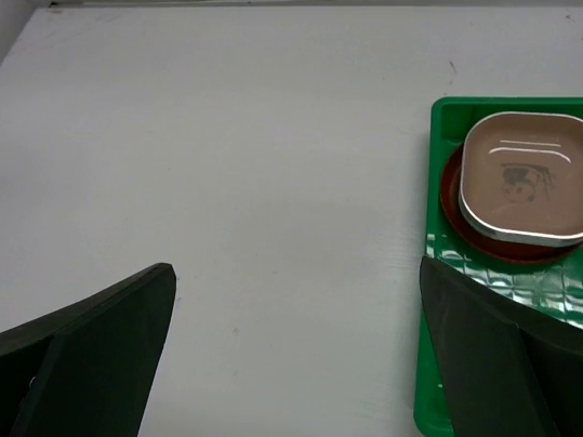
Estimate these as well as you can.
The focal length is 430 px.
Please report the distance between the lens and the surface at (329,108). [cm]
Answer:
60.2
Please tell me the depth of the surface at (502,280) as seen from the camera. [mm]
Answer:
456
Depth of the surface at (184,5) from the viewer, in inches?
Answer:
30.0
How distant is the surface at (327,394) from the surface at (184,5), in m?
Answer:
0.684
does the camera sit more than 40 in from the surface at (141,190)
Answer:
No
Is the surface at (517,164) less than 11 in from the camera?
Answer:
No
